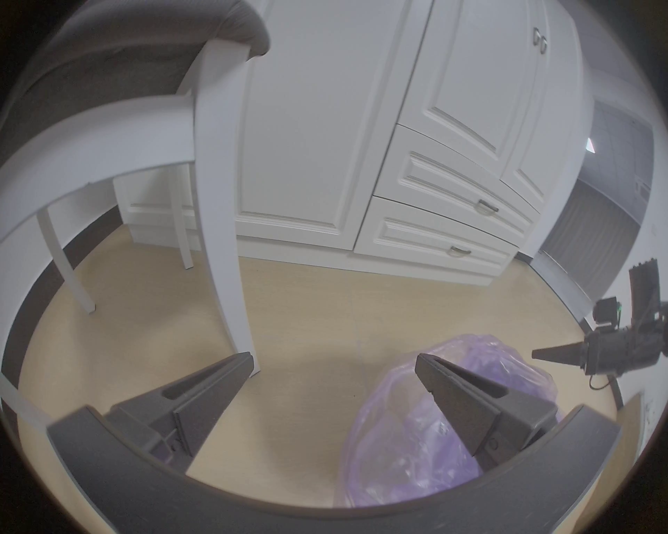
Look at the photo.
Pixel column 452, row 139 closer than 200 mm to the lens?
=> no
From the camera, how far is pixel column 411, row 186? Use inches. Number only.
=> 16.5
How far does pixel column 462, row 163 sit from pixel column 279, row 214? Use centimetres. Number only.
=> 51.1
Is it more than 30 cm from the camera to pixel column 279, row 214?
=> yes
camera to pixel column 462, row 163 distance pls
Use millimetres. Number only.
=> 377
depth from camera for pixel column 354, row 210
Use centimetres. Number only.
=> 45.9
